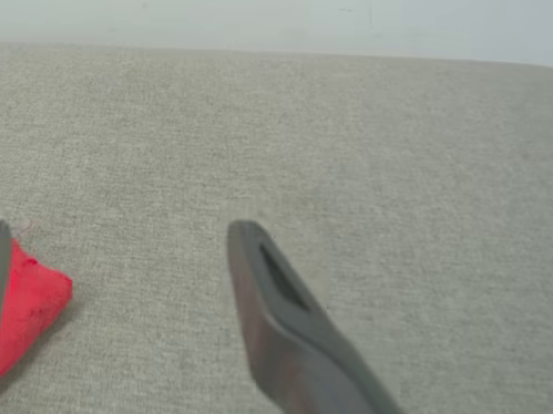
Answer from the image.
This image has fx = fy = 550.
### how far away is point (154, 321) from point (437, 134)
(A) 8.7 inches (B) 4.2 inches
A

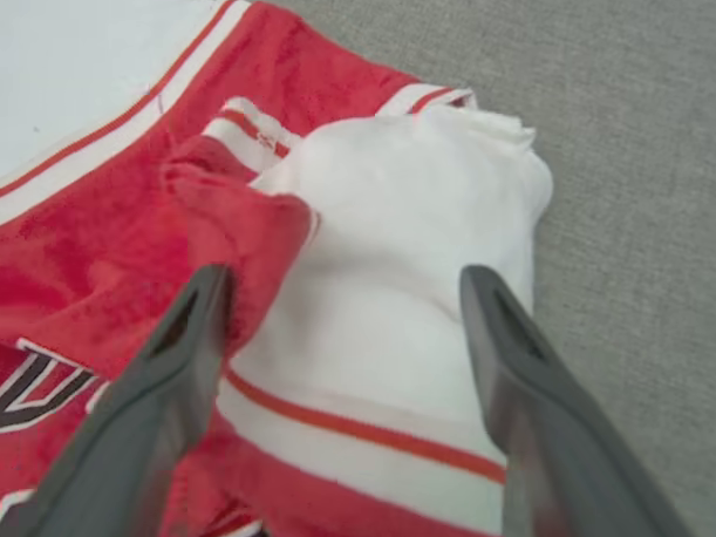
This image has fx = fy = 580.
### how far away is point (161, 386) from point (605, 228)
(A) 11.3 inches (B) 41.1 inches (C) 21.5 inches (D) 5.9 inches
D

